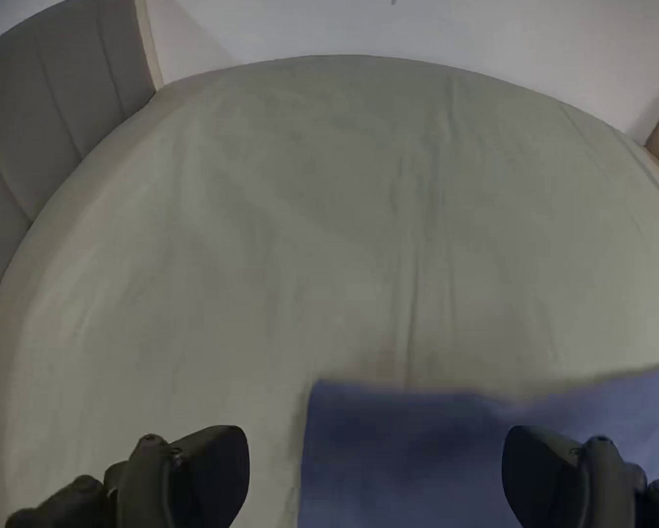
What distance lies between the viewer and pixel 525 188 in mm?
218

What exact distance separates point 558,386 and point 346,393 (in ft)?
0.407

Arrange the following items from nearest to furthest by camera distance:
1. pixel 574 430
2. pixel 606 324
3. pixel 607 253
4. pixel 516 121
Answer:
pixel 574 430
pixel 606 324
pixel 607 253
pixel 516 121

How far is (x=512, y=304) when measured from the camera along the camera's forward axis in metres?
0.146

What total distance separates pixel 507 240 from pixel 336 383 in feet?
0.522

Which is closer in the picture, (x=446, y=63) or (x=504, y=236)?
(x=504, y=236)

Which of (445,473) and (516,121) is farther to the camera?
(516,121)

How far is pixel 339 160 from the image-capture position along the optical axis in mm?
242

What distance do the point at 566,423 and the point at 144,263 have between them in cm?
30.3

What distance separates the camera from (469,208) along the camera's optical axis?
19.9cm

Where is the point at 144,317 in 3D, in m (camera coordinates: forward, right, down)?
(0.162, -0.127, 0.031)

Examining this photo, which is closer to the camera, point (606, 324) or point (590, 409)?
point (590, 409)

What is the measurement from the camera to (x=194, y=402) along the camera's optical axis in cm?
12.7

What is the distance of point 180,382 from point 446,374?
0.478 ft

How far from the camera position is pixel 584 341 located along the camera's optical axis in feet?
0.406

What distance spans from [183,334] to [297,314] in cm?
7.2

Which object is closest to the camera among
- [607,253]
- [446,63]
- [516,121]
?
[607,253]

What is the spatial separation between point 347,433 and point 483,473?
0.231 feet

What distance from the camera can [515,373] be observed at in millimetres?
120

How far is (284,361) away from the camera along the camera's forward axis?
0.138 meters

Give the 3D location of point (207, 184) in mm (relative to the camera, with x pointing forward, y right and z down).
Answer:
(238, -113, -75)

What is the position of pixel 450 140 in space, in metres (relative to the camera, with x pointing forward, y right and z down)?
(0.267, 0.125, -0.139)

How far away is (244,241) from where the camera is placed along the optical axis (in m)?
0.190
